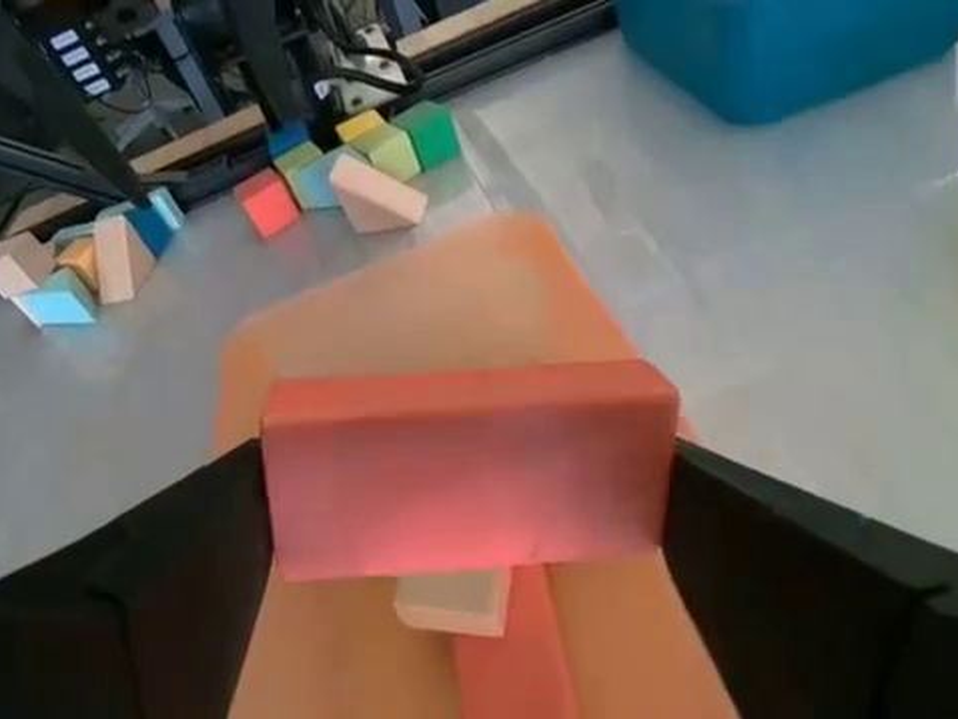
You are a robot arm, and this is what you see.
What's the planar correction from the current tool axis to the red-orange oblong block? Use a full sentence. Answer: In the plane normal to the approach direction, the tool must move to align with the red-orange oblong block by 0.2 centimeters left and 0.9 centimeters up.
